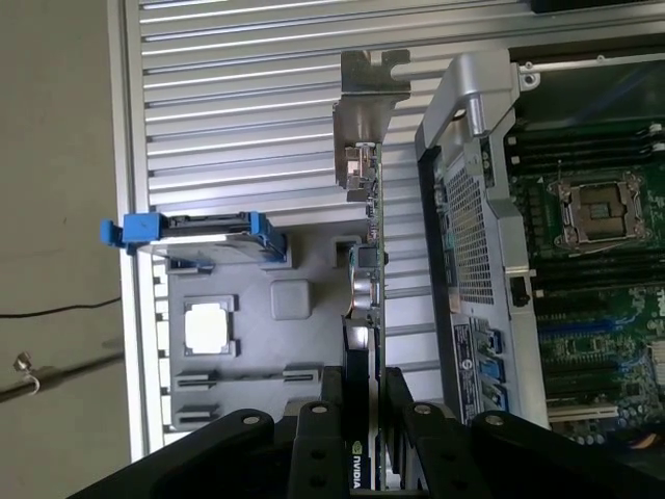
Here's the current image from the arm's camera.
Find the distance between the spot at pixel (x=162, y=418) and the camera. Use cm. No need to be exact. Around 43 cm.
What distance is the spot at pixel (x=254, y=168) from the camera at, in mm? Roughly 453 mm from the viewpoint.
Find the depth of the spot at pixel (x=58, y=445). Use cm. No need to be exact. Looks like 125 cm.
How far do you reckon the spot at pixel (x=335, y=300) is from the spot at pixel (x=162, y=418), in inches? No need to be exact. It's about 9 in.
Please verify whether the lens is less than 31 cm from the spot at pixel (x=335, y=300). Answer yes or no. no
